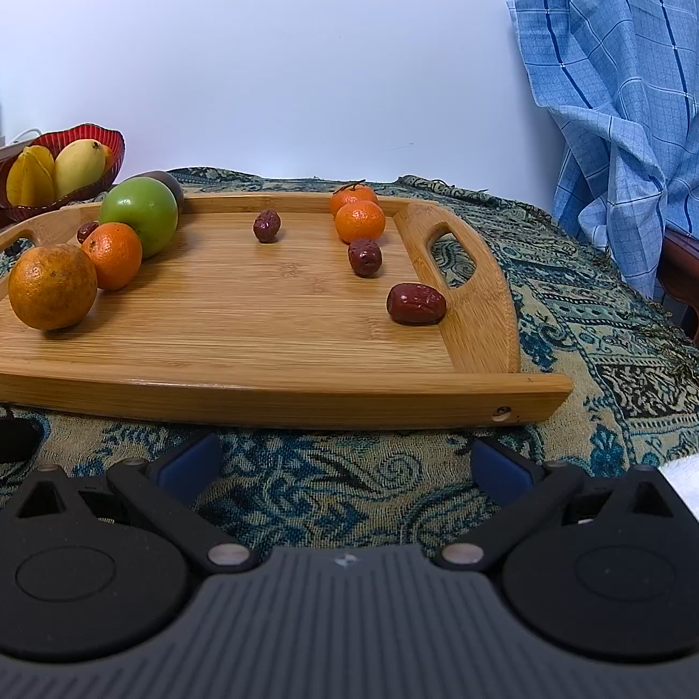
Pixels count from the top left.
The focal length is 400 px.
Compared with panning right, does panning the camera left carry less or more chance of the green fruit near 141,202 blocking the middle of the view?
More.

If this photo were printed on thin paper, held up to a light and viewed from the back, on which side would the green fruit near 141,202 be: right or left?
Right.

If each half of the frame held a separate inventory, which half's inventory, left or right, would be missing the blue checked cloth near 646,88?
Left.

